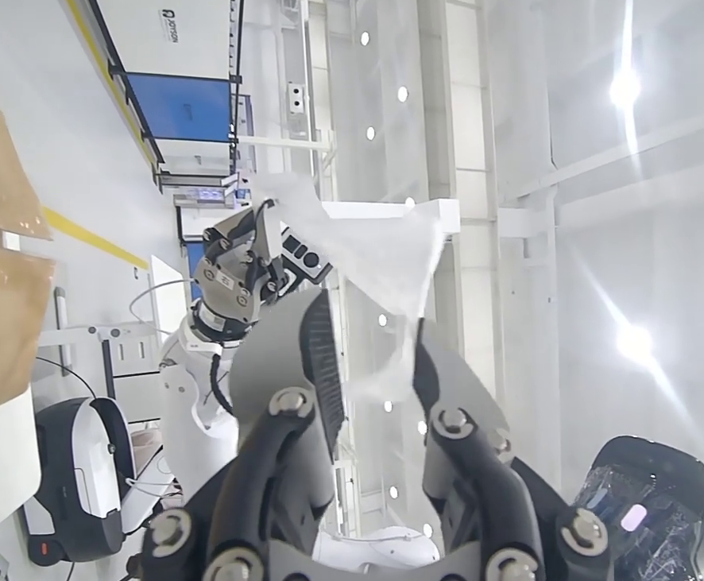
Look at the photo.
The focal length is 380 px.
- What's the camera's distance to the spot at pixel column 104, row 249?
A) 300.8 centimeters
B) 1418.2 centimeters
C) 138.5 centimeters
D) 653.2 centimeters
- A
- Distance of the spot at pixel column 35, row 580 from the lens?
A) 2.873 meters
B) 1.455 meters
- B
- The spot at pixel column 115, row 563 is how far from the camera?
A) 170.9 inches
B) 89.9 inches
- B
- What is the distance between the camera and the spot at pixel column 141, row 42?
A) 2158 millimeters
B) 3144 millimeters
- B
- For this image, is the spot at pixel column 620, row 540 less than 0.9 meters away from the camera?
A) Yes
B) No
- A
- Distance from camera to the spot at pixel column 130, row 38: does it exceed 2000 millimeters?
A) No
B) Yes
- B
